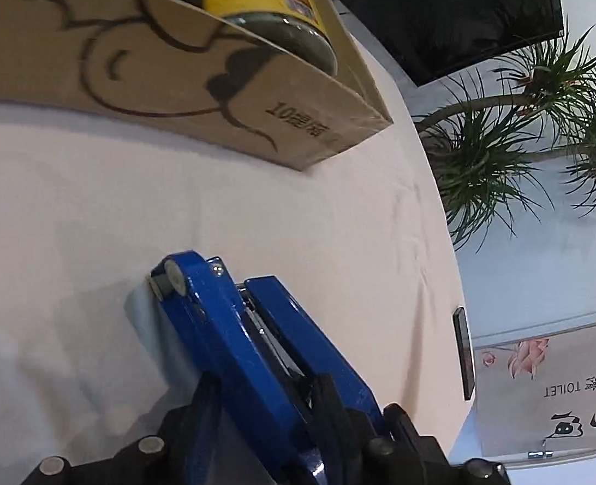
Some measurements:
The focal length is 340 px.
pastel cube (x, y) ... Not found.
the spot at pixel <302, 474> or the spot at pixel <197, 128> farther away ... The spot at pixel <197, 128>.
sensor-to-blue stapler @ <240, 352> distance ... 0.109 m.
the cardboard box @ <153, 57> camera distance ... 0.104 m.
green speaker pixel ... Not in frame.
depth reading for the spot at pixel <0, 370> ... 0.066 m.
the potted plant camera depth ... 1.166 m.
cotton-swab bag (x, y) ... Cotton-swab bag not found.
the thin dark slab @ <462, 352> depth value ... 0.496 m.
